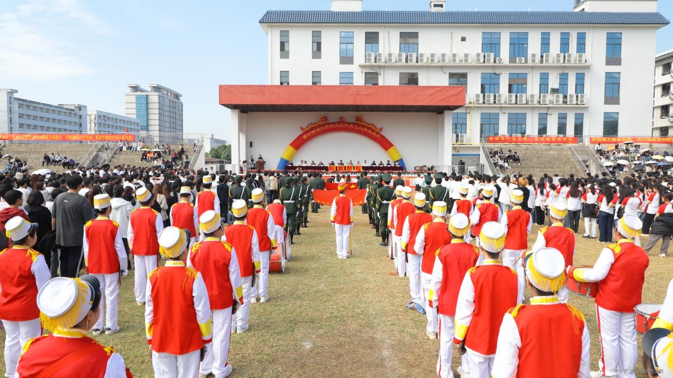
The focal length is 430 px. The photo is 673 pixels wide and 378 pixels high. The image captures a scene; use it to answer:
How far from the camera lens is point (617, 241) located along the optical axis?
4.42 m

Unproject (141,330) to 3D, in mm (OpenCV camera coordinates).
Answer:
(-2682, 1949, 5895)

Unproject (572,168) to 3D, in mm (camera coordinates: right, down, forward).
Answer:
(14357, -1270, 25969)

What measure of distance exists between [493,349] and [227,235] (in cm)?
370

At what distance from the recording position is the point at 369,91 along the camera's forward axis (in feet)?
74.4

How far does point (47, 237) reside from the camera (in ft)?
21.3

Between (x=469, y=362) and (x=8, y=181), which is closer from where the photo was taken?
(x=469, y=362)

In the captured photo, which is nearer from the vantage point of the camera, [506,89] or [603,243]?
[603,243]

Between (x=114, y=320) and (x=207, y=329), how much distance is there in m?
2.96

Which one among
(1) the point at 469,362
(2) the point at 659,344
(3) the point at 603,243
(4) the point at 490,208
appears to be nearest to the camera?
(2) the point at 659,344

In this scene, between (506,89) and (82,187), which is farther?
(506,89)

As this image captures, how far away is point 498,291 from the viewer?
3490 millimetres

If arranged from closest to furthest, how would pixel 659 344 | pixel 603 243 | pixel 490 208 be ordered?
pixel 659 344 → pixel 490 208 → pixel 603 243

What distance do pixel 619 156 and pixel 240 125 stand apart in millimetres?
23586

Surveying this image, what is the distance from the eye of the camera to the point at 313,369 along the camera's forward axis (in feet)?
15.9

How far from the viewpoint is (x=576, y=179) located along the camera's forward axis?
13.3 meters

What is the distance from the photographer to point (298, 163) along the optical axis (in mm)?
26703

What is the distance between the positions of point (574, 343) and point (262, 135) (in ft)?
81.1

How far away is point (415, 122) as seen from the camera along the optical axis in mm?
26219

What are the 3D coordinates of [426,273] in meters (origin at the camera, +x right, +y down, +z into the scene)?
(1.21, 1.15, 5.77)

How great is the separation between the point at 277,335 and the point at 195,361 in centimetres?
215

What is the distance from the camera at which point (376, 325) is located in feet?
20.0

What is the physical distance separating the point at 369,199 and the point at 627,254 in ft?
34.2
